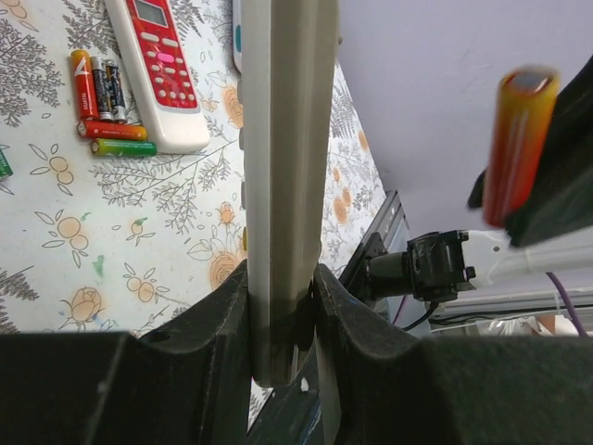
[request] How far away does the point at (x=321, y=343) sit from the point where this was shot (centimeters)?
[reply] Around 10.3 cm.
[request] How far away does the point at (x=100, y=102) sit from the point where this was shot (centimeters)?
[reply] Around 22.5 cm.
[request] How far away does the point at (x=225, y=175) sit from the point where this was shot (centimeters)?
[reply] Around 32.5 cm.
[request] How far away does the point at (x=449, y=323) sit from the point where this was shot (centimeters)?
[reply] Around 79.9 cm.
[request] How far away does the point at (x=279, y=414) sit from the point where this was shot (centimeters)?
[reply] Around 31.8 cm.
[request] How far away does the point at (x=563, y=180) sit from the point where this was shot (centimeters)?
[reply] Around 8.6 cm.
